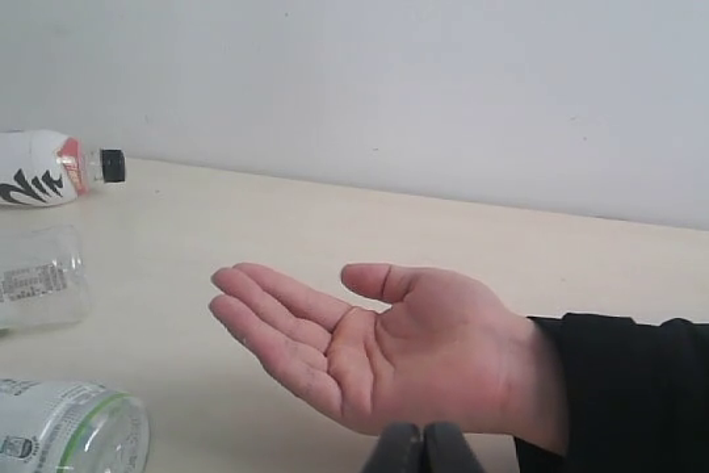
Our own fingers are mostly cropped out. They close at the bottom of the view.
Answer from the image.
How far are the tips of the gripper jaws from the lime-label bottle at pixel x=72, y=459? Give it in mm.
209

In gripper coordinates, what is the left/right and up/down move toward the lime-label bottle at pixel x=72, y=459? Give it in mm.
142 to the left / 85 down

